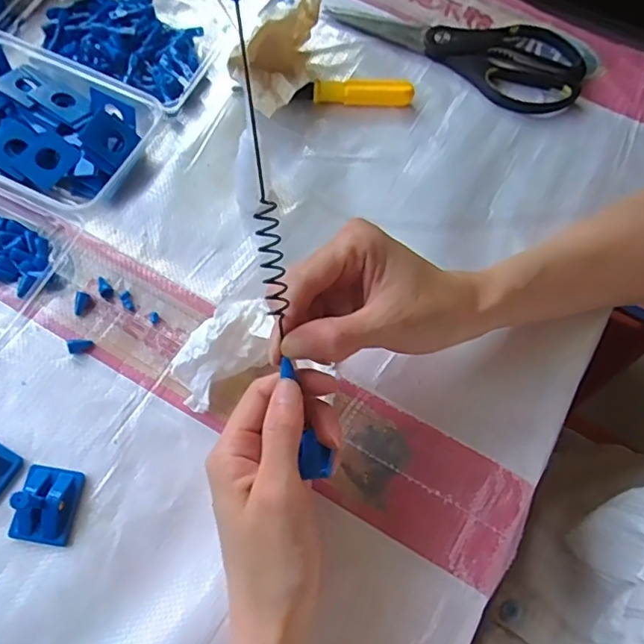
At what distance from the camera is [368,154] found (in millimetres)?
455

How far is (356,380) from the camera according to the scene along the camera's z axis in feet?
1.22

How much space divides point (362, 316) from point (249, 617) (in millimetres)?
155

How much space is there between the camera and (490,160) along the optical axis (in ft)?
1.49

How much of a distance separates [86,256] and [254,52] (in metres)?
0.21

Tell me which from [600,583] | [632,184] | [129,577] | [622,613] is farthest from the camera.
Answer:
[632,184]

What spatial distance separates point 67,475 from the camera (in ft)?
1.06

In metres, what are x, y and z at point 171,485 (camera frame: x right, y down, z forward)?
(-0.094, 0.102, 0.332)

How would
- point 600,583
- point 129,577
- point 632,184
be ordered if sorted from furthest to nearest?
point 632,184 → point 600,583 → point 129,577

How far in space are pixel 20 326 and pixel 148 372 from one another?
0.318 feet

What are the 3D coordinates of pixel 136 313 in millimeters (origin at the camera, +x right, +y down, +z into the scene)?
(-130, -6, 377)

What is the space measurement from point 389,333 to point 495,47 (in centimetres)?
33.8

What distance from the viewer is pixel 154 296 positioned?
1.252ft

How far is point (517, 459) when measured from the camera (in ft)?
1.18

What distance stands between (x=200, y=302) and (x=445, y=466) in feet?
0.65

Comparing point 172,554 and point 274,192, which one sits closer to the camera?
point 172,554

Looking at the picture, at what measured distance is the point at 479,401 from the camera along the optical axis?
1.221ft

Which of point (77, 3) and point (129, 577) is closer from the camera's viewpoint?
point (129, 577)

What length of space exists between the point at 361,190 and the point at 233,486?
0.861 ft

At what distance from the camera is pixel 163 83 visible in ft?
1.47

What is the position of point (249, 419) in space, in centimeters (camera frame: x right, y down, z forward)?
(-3.9, 5.1, 28.4)

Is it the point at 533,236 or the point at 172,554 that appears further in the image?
the point at 533,236

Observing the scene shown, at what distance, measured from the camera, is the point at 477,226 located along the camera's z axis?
1.413ft
